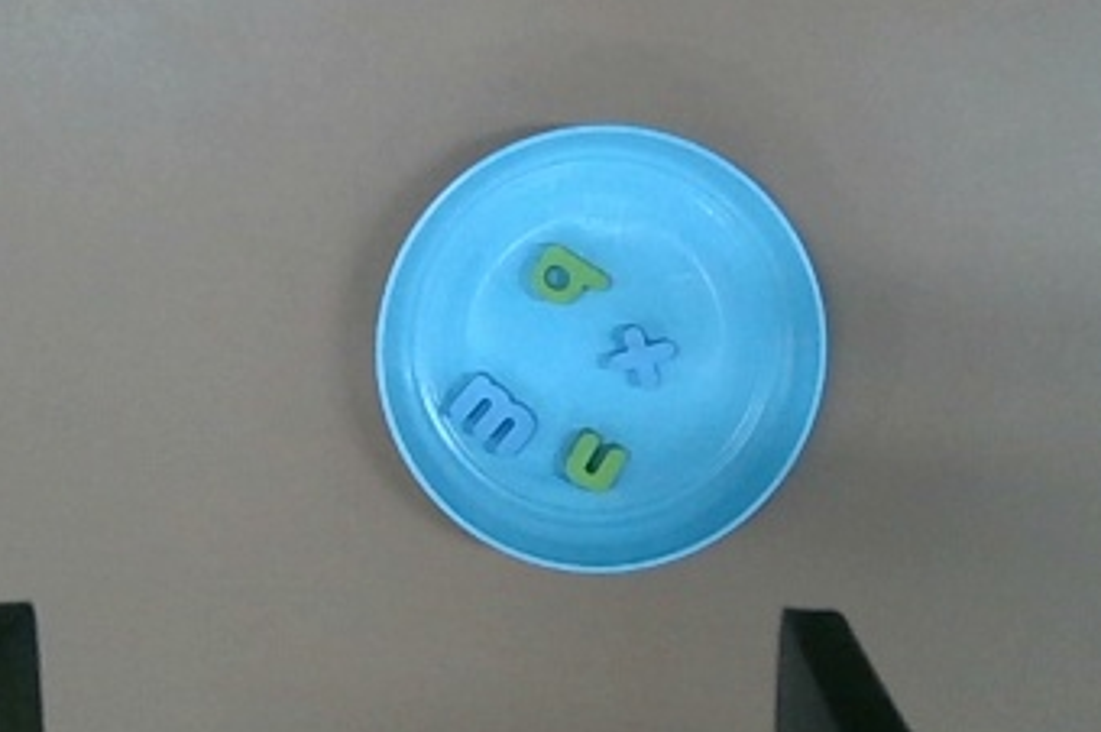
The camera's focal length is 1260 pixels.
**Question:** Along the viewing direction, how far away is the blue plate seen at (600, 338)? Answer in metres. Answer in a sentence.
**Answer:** From where the picture was taken, the blue plate seen at (600, 338) is about 0.573 metres away.

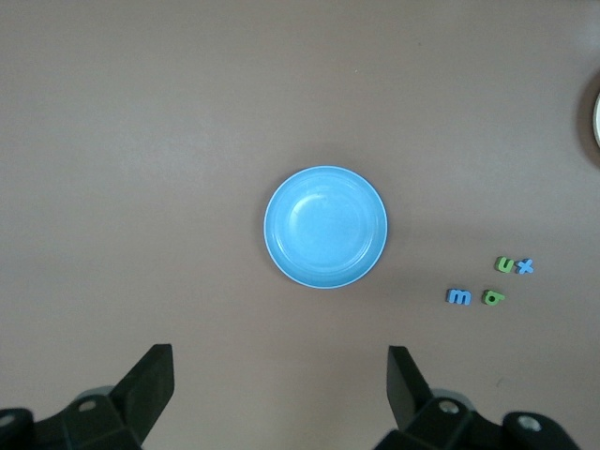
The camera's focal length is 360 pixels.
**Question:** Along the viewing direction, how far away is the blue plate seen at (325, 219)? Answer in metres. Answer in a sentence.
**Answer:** From where the picture was taken, the blue plate seen at (325, 219) is about 0.606 metres away.

